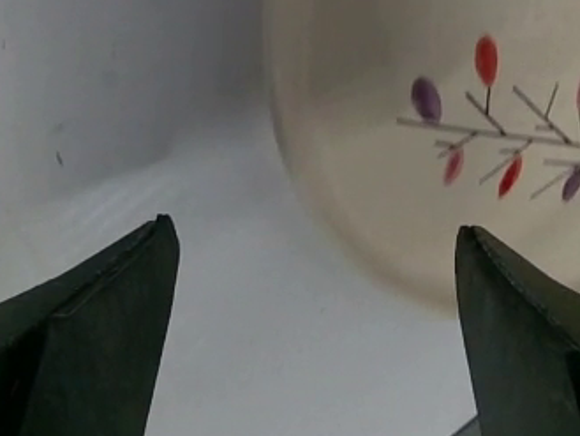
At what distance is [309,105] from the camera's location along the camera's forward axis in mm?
171

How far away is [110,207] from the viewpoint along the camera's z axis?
6.80 inches

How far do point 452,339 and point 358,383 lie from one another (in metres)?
0.037

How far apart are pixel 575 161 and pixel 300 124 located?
3.75 inches

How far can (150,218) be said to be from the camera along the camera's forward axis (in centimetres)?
17.8

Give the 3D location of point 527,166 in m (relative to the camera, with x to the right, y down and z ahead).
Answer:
(0.073, -0.016, 0.205)

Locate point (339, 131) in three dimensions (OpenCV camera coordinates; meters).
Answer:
(0.013, -0.022, 0.177)

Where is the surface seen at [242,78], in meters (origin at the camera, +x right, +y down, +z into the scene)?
(-0.011, -0.034, 0.166)

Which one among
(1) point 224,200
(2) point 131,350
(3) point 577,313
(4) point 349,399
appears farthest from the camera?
(4) point 349,399

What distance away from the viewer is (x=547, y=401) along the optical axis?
0.084 m

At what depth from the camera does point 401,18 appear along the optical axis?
0.545 ft

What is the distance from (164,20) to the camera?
0.501 ft

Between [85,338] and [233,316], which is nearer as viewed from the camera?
[85,338]

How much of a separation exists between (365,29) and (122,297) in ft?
0.288

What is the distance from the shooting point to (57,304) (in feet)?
0.332

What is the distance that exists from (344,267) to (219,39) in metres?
0.082

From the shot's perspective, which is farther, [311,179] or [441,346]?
[441,346]

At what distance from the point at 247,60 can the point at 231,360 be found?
94 mm

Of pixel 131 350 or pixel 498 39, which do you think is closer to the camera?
pixel 131 350

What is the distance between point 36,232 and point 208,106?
2.00 inches

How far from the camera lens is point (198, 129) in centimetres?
16.9

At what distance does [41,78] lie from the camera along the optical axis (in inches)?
5.94

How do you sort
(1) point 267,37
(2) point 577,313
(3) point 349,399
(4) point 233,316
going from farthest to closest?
(3) point 349,399, (4) point 233,316, (1) point 267,37, (2) point 577,313
